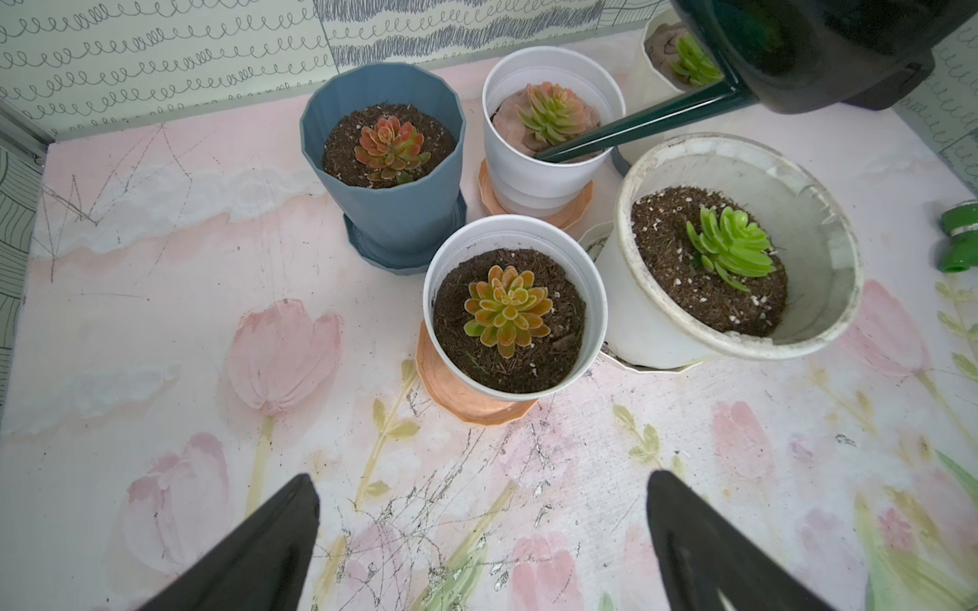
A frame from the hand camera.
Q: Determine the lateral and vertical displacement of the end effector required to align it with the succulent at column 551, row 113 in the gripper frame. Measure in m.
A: 0.062 meters to the right; 0.087 meters up.
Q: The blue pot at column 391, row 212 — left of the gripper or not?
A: Yep.
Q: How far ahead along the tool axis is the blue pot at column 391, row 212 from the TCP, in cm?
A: 22.0 centimeters.
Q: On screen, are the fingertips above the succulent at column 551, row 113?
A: Nope.
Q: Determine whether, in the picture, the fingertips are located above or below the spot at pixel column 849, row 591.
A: Above.
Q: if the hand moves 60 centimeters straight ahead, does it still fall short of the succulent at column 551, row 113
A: Nope.
